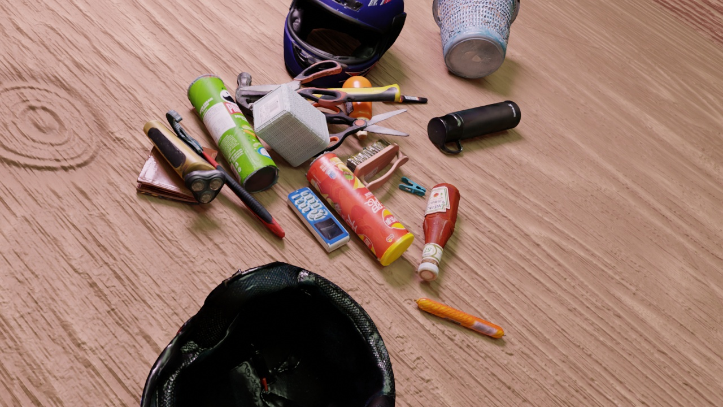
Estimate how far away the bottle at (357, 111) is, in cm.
107.8
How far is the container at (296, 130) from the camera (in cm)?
92.0
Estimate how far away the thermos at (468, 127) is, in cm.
117.6
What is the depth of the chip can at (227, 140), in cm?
90.9
